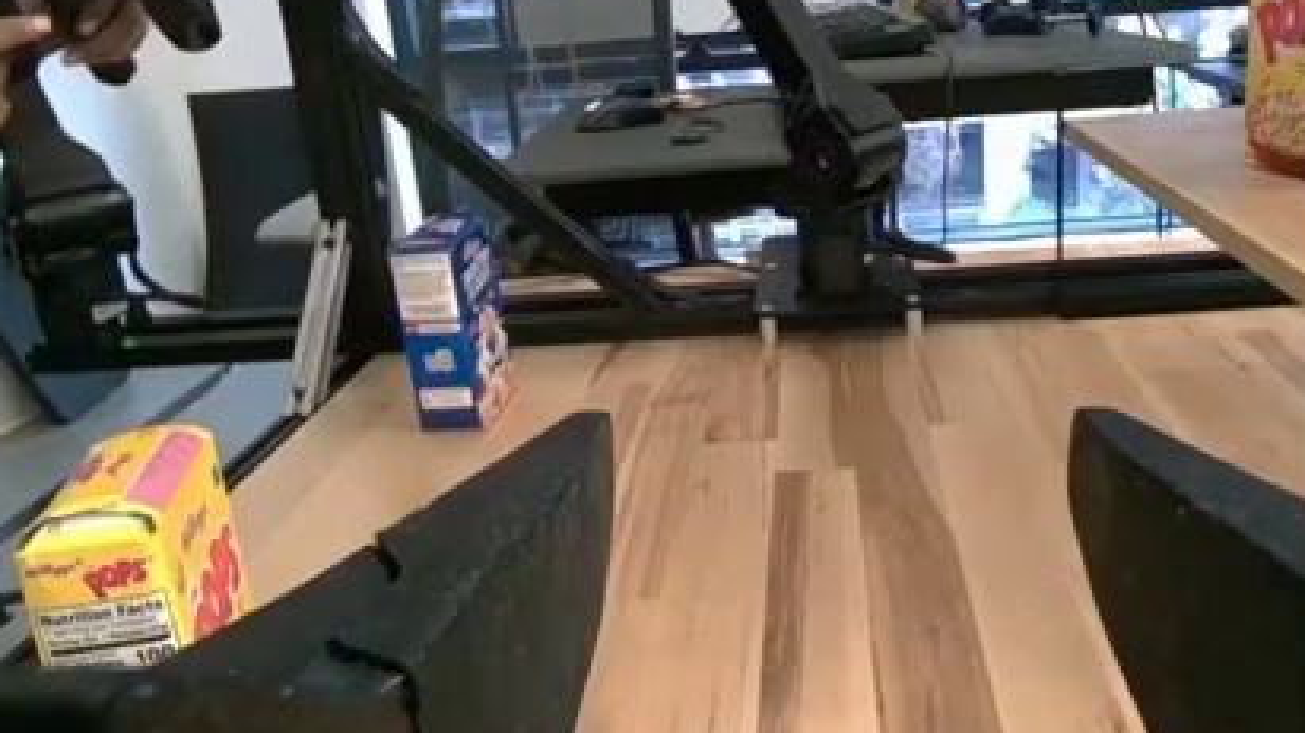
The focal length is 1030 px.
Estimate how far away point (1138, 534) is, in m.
0.09
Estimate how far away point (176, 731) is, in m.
0.04
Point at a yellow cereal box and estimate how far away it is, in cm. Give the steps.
Pixel: (134, 575)
Edge pixels: (19, 577), (229, 527)
Size in pixels = √((229 - 19)² + (577 - 527)²) = 216 px
Physical size ≈ 7.0 cm
Depth = focal length · physical size / size in pixels = 1030 · 7.0 / 216 = 33.4 cm
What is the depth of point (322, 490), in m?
0.59
